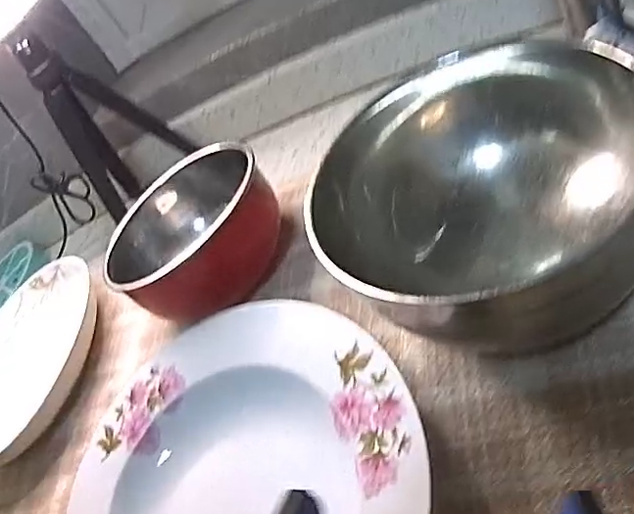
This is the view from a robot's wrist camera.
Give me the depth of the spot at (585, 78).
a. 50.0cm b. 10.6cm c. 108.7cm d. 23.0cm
d

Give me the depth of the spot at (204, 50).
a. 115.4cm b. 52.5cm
b

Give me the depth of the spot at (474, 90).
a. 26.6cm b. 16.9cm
a

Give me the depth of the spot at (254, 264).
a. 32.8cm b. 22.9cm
a

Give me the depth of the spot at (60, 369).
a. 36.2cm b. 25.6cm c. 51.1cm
a

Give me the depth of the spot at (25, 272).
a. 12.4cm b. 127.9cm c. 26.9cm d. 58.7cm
d

